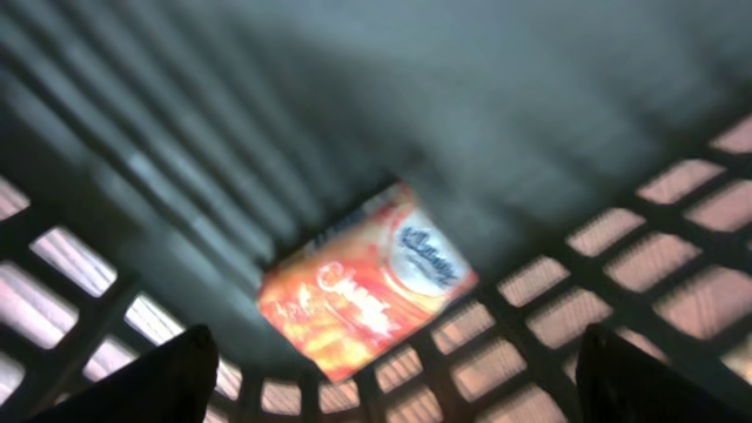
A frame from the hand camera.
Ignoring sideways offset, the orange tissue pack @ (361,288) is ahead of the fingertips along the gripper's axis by 4.9 cm.
